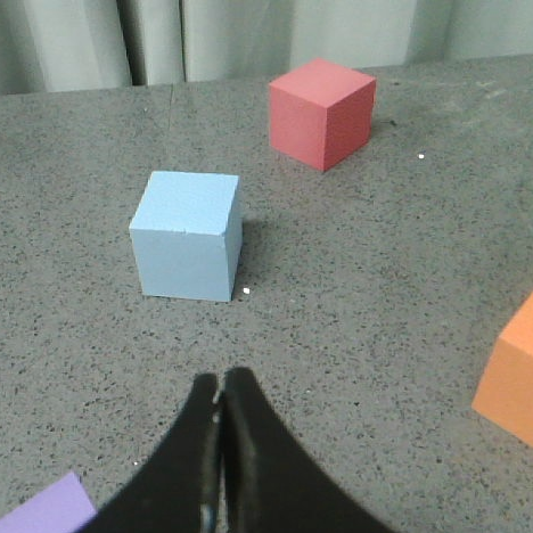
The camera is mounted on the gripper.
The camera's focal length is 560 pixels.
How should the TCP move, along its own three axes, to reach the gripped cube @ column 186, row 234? left: 0.026 m, down: 0.031 m, forward: 0.217 m
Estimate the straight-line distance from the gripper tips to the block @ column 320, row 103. 0.352 m
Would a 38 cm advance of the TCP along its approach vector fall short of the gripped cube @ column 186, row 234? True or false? false
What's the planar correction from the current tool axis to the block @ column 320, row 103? right: 0.069 m, up: 0.033 m
